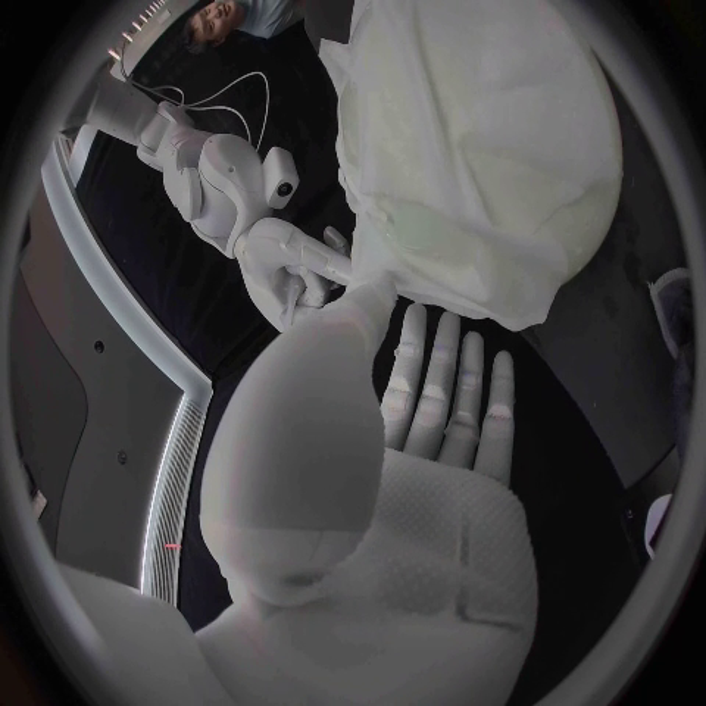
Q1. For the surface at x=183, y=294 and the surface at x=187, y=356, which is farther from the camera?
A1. My answer is the surface at x=187, y=356.

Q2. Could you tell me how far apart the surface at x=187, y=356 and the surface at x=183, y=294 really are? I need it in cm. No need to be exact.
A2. My estimate is 41 cm.

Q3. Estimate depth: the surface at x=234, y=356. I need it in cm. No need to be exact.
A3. Roughly 132 cm from the viewpoint.

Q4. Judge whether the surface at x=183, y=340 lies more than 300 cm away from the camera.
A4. no

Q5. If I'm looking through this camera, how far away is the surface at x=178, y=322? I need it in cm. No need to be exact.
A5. About 108 cm from the camera.

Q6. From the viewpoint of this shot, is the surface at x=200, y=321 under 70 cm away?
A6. no

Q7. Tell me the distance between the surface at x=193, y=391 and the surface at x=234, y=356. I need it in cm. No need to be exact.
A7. Somewhere around 39 cm.

